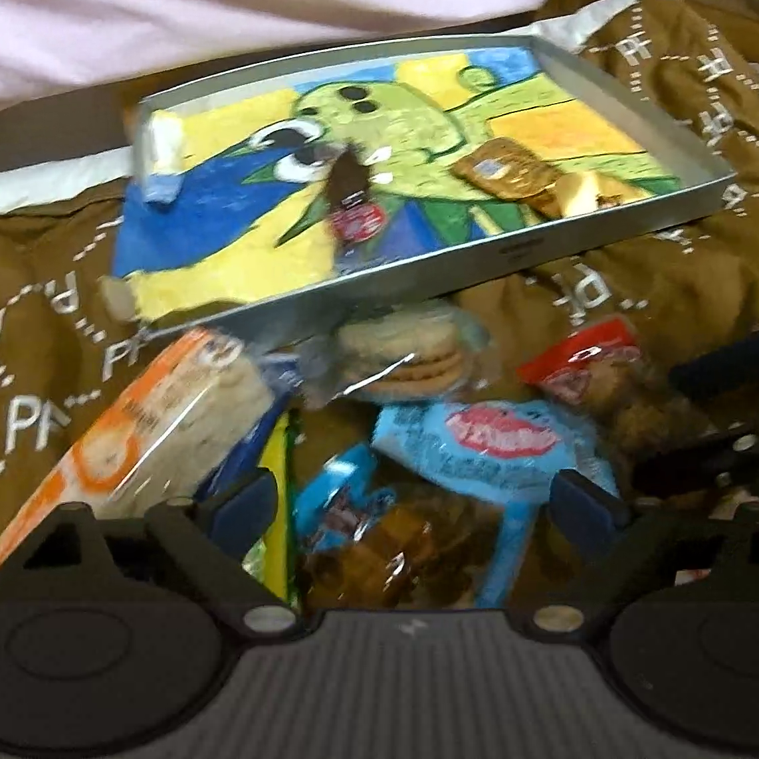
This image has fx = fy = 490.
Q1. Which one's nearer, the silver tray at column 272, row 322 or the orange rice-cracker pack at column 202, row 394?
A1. The orange rice-cracker pack is closest.

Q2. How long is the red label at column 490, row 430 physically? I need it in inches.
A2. Around 1.6 in, longest side.

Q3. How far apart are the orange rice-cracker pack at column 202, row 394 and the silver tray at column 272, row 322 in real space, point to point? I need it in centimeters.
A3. approx 5.6 cm

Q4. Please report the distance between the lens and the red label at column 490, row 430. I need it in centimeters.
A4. Looks like 18.3 cm.

